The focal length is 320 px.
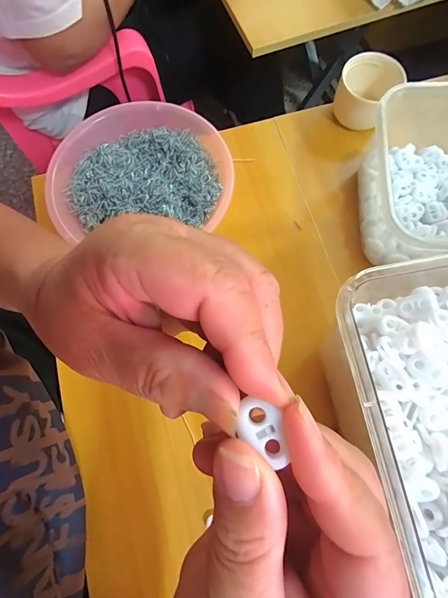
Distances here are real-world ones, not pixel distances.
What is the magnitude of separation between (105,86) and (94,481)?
0.552 metres

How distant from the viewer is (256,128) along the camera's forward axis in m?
0.389

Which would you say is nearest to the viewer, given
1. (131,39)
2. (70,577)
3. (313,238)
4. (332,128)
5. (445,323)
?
(445,323)

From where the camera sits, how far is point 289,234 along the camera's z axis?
0.352 metres

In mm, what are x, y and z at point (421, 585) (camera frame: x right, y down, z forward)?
(92, 132, 150)

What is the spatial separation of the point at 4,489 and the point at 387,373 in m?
0.249

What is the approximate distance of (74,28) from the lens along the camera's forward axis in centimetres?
40.3

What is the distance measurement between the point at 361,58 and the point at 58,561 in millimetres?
548

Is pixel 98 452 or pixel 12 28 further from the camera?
pixel 12 28

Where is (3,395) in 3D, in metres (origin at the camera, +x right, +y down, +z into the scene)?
(-0.146, 0.064, 0.214)

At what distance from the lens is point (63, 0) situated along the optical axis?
37.9 centimetres

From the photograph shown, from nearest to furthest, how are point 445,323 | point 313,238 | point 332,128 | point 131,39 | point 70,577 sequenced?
1. point 445,323
2. point 70,577
3. point 313,238
4. point 332,128
5. point 131,39

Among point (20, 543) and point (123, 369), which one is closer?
point (123, 369)

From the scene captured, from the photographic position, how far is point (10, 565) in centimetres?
19.6

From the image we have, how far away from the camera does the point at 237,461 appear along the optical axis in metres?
0.089

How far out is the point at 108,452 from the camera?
0.302 meters

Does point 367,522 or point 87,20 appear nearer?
point 367,522

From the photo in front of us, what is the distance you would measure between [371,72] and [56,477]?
503 mm

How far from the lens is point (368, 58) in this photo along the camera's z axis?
0.354 metres

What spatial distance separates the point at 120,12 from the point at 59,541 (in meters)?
0.614

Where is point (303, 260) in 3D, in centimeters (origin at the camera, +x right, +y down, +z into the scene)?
(8.5, -4.1, 34.4)

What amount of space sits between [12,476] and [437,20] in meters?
1.584

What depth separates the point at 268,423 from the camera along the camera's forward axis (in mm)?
97
